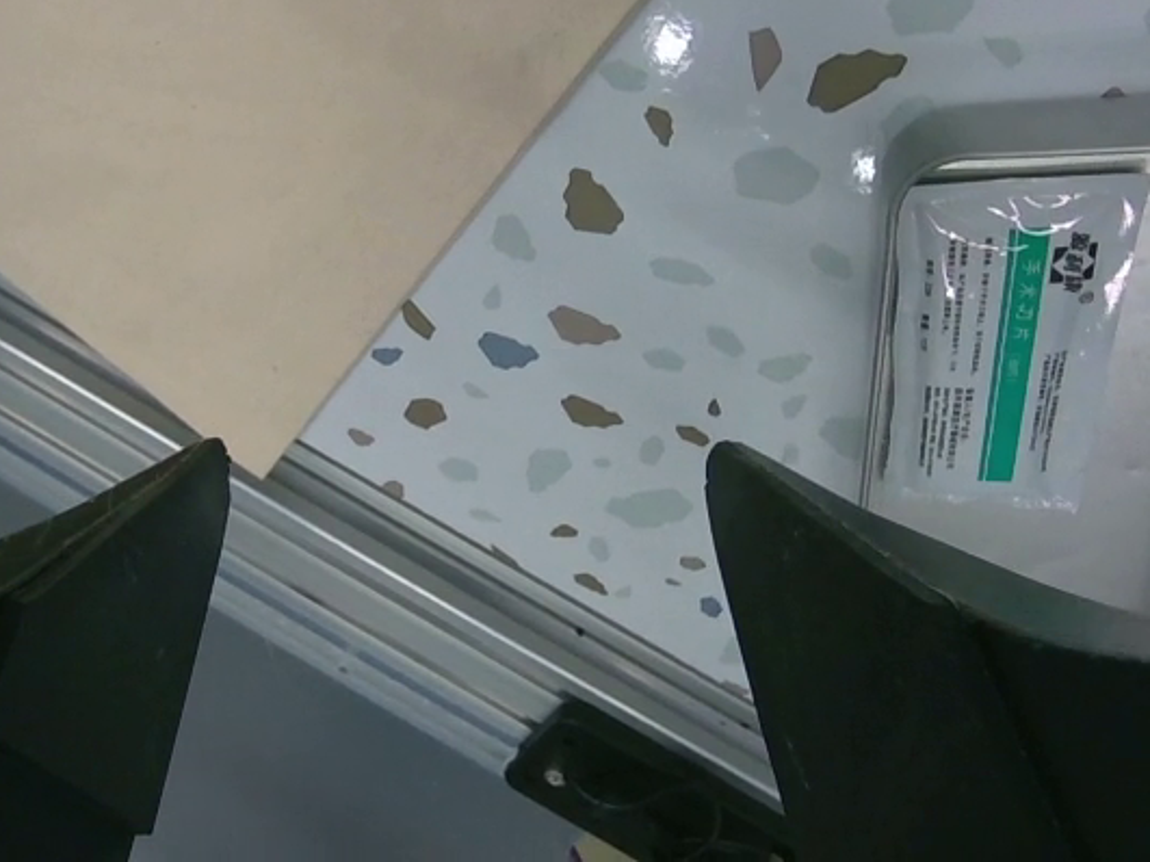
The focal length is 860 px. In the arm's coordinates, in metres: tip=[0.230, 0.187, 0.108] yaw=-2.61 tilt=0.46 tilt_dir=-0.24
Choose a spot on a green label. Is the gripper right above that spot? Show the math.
Green label: pixel (1027, 265)
Going straight down, the gripper lands at: (595, 231)
Gap right in the image ≈ 0.101 m
Gap up in the image ≈ 0.010 m (measured parallel to the ground, though from here the point appears below the landing spot)
Image right, in the arm's axes = (cos(yaw), sin(yaw)) = (cos(-2.61), sin(-2.61)) = (-0.862, -0.507)
Image up, in the arm's axes = (-sin(yaw), cos(yaw)) = (0.507, -0.862)
Move = gap right × image right + gap up × image up = 0.101 × (-0.862, -0.507) + 0.010 × (0.507, -0.862) = (-0.082, -0.060) m
Goal = tip + move = (0.230, 0.187) + (-0.082, -0.060) = (0.148, 0.127) m
Distance to move = √((-0.082)² + (-0.060)²) = 0.102 m
Lined up (within 0.02 m)? 0.102 ≥ 0.02, so no
